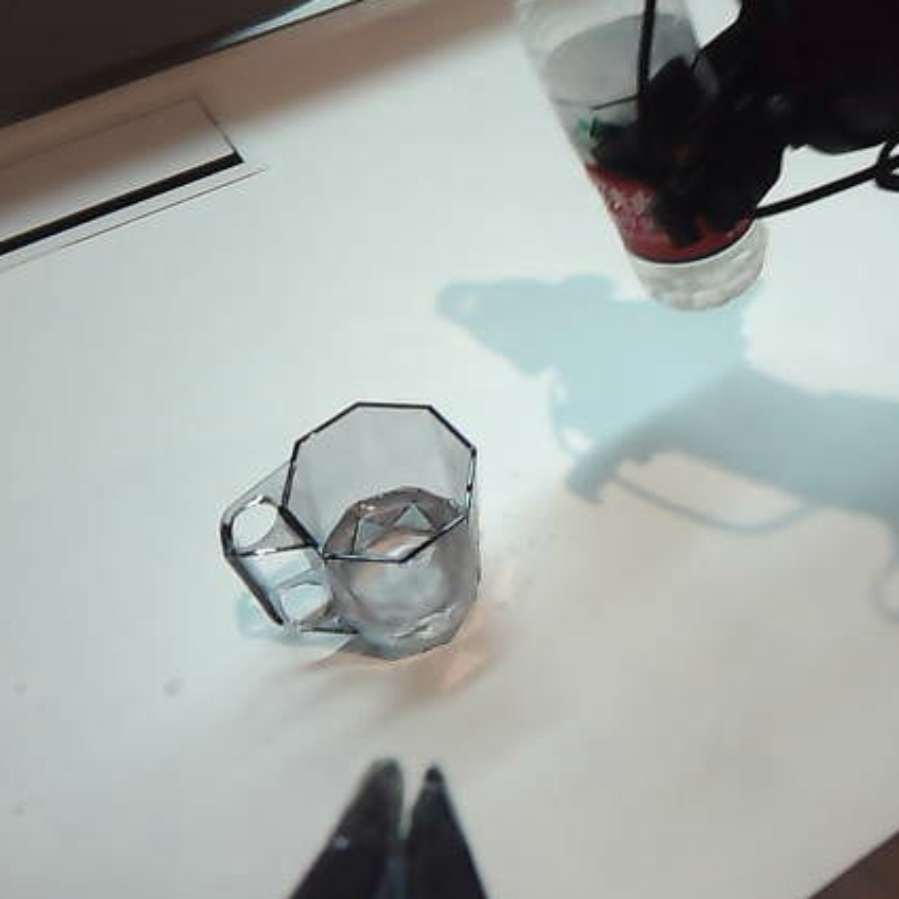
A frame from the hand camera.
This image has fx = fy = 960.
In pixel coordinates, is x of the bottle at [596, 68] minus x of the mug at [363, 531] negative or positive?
Positive
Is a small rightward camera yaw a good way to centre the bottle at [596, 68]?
Yes
